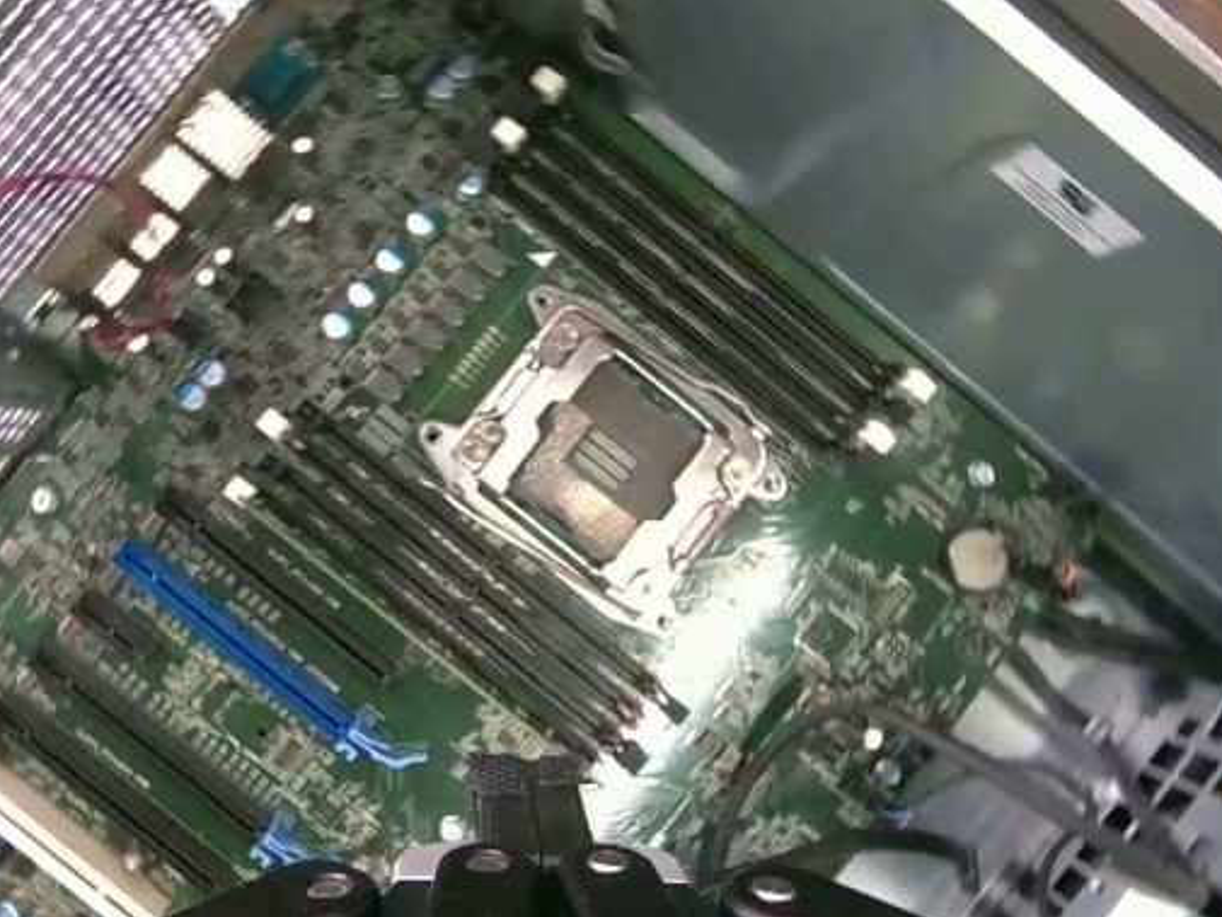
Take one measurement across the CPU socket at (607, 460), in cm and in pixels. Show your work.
Physical size ≈ 8.4 cm
Edge pixels: (499, 383), (714, 536)
Size in the image = √((714 − 499)² + (536 − 383)²) = 264 px
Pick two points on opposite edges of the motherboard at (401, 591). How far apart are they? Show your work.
Physical size ≈ 25.8 cm
Edge pixels: (42, 298), (696, 833)
Size in the image = √((696 − 42)² + (833 − 298)²) = 845 px
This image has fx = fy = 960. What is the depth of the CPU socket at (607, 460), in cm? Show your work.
Depth = focal length × physical size ÷ size in the image = 960 × 8.4 ÷ 264 = 30.5 cm
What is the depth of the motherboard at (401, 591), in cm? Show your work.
Depth = focal length × physical size ÷ size in the image = 960 × 25.8 ÷ 845 = 29.3 cm
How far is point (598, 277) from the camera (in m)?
0.306
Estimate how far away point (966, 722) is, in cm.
31.8
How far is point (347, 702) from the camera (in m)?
0.300
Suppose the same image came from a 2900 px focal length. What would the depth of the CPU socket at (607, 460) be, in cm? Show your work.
Depth = focal length × physical size ÷ size in the image = 2900 × 8.4 ÷ 264 = 92.3 cm
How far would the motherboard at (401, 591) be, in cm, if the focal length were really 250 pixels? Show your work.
Depth = focal length × physical size ÷ size in the image = 250 × 25.8 ÷ 845 = 7.6 cm
